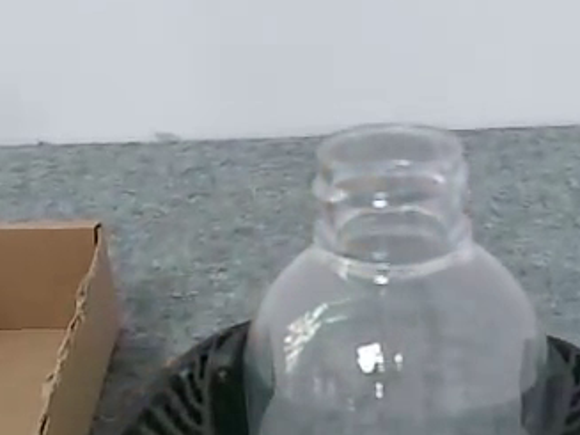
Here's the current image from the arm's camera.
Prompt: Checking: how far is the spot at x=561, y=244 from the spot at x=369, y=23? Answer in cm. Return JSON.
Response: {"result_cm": 17.7}

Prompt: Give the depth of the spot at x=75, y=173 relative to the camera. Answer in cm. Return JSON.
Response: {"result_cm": 49.0}

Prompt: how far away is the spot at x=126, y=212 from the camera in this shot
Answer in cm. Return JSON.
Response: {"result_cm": 45.3}

